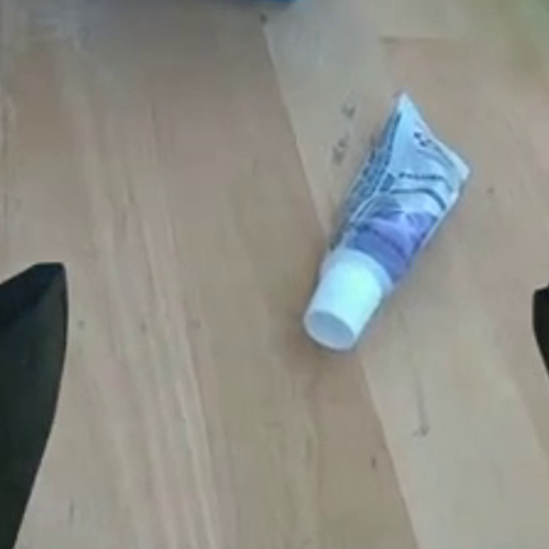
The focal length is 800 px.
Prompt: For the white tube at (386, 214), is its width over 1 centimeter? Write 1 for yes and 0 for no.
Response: 1

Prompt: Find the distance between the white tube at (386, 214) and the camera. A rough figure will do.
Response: 9 inches

